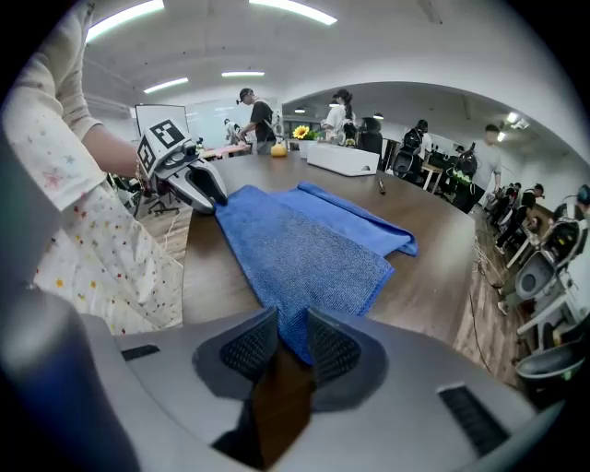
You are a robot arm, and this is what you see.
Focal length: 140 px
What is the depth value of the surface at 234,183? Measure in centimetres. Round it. About 38 centimetres.
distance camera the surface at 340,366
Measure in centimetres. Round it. About 6 centimetres.
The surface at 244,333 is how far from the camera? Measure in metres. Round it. About 0.07 metres.
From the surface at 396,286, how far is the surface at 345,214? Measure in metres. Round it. About 0.14 metres.
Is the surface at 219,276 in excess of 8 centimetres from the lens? Yes.
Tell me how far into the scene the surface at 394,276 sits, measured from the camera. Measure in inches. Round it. About 6 inches.
